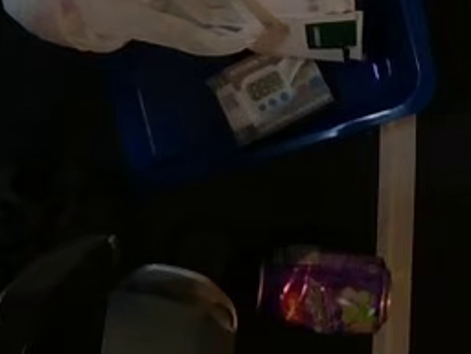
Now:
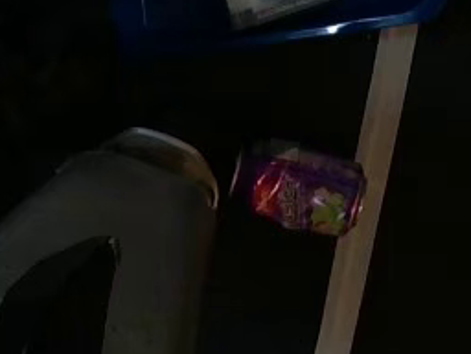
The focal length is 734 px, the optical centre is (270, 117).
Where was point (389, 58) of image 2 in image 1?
[392, 151]
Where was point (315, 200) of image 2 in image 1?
[342, 300]
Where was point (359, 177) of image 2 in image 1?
[382, 271]
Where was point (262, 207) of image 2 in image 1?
[291, 315]
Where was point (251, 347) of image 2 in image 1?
out of view
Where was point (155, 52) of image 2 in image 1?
[167, 179]
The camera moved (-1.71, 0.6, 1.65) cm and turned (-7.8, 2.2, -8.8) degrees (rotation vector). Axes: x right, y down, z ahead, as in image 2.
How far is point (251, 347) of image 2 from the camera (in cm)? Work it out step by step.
In image 1: out of view, so can't triangulate
Estimated depth ~ 64.8 cm
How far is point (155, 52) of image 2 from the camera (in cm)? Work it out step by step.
In image 1: (167, 179)
Lens distortion: small
Corrected for the turn = (167, 179) rotated by (7.8, -2.2, 8.8) degrees = (138, 61)
Disparity in x = 138 - 155 = -17 px
Pixels from centre = 138 - 270 = -132 px
Depth = (focal length * move right - pixels from centre * move ahead) / disparity = (734 * (-1.71) - (-132) * 1.65) / (-17) = (-1255.14 - (-217.8)) / (-17) = -1037.34 / (-17) = 61.0 cm
